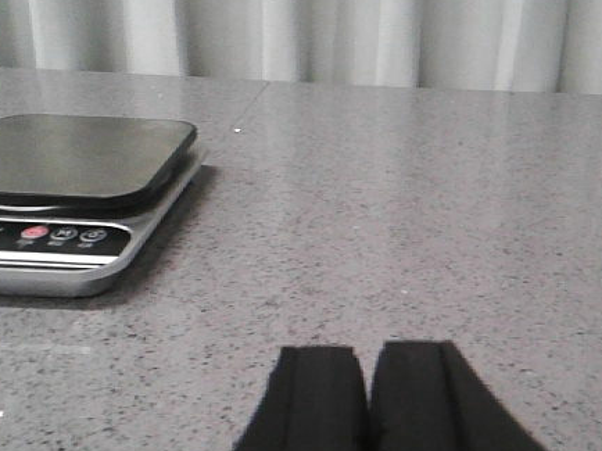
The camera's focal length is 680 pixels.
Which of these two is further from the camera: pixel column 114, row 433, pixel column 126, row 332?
pixel column 126, row 332
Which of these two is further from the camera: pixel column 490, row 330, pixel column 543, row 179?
pixel column 543, row 179
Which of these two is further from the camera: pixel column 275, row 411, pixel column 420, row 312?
pixel column 420, row 312
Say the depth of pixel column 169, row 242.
39.2 cm
